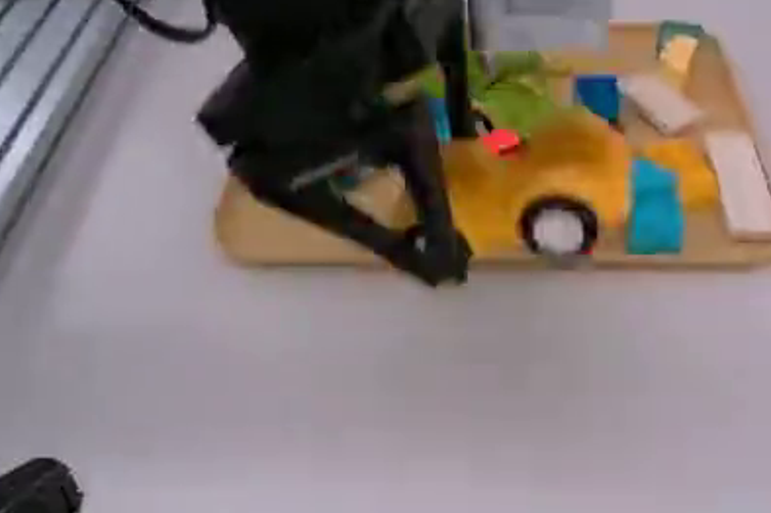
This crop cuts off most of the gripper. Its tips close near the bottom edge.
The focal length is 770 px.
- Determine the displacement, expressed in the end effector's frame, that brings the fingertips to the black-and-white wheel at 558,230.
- It's 74 millimetres right, 148 millimetres down and 366 millimetres forward in the gripper's frame.
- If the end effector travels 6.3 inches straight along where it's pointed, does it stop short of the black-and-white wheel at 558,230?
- yes
